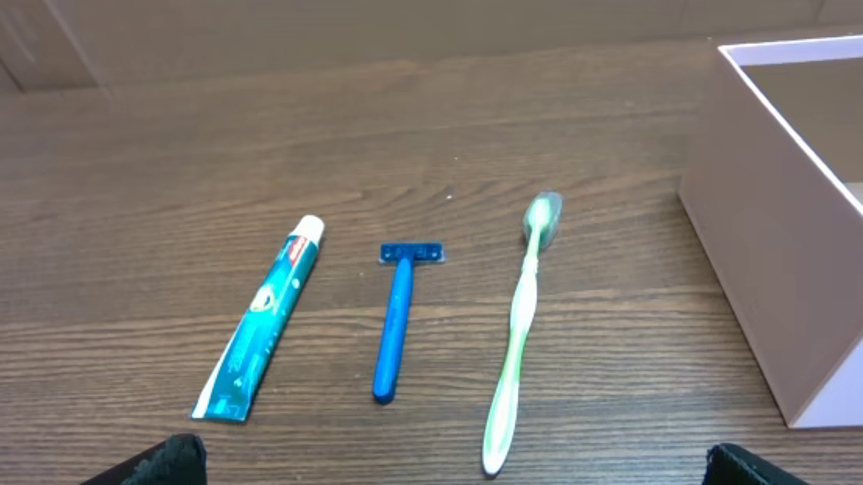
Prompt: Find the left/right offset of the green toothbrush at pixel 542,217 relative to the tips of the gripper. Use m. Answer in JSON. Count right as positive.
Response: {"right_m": 0.053}

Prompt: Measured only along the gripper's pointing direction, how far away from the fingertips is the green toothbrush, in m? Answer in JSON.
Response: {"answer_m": 0.240}

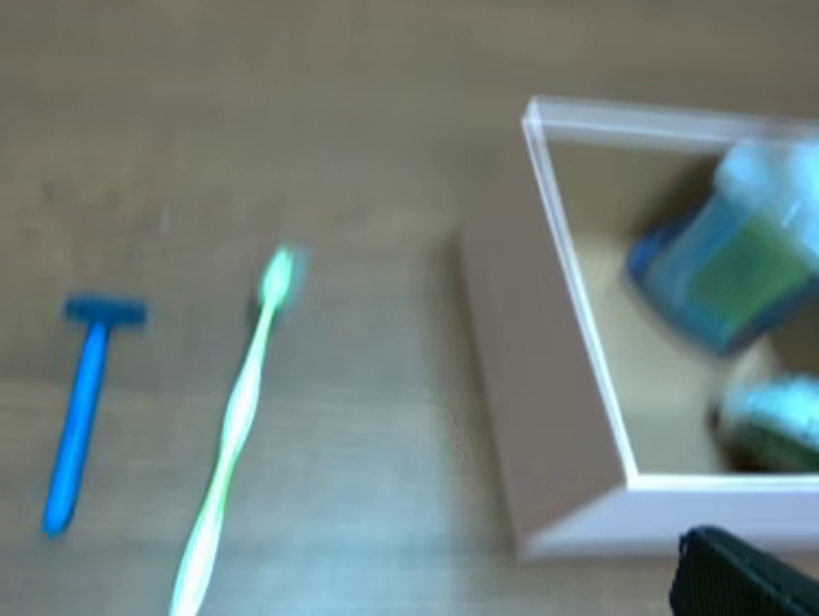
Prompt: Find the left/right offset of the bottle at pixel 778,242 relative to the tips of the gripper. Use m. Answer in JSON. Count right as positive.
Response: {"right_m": 0.216}

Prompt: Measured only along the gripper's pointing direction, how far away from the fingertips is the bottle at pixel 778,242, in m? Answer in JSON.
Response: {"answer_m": 0.249}

